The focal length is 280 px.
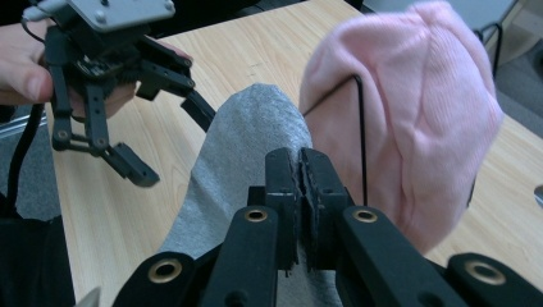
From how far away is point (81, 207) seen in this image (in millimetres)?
310

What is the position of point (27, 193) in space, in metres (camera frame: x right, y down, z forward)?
(-0.846, 0.141, 0.960)

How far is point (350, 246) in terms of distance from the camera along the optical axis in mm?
64

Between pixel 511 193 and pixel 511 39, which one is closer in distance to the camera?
pixel 511 193

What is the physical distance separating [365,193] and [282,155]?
0.483 feet

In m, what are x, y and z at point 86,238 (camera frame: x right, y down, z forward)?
(-0.194, 0.090, 0.290)

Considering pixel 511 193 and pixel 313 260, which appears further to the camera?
pixel 511 193

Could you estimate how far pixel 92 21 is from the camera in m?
0.179

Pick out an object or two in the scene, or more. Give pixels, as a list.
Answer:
- grey fabric [250,141]

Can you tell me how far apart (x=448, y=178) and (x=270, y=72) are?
1.101 ft

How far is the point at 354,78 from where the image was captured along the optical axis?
0.600ft

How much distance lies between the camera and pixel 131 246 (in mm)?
287

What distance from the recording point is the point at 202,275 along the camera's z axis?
2.37 inches

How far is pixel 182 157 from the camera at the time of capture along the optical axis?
0.354 meters

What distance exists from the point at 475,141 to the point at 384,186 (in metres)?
0.071

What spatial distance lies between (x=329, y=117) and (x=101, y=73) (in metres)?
0.176

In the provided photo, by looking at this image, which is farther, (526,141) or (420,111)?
(526,141)

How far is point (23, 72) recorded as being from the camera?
0.182 m
